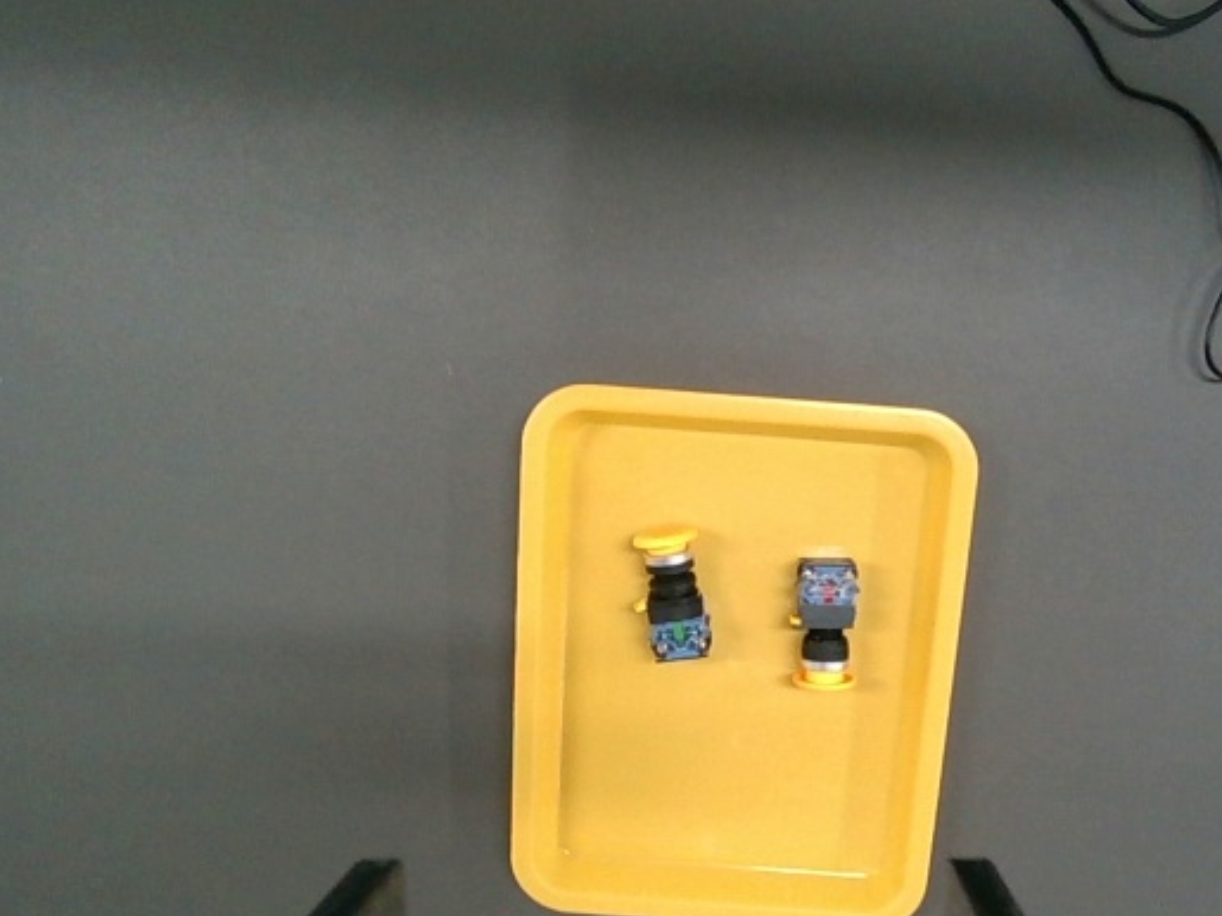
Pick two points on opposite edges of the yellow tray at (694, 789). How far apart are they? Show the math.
Real size ≈ 26.5 cm
Opposite edges: (517, 643), (953, 675)
Size in pixels = √((953 - 517)² + (675 - 643)²) = 437 px
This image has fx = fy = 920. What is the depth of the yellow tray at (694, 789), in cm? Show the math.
Depth = focal length · real size / size in pixels = 920 · 26.5 / 437 = 55.8 cm
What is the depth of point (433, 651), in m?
0.588
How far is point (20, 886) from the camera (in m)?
0.624
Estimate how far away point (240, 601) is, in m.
0.585
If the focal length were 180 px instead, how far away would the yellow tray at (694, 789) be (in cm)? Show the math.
Depth = focal length · real size / size in pixels = 180 · 26.5 / 437 = 10.9 cm
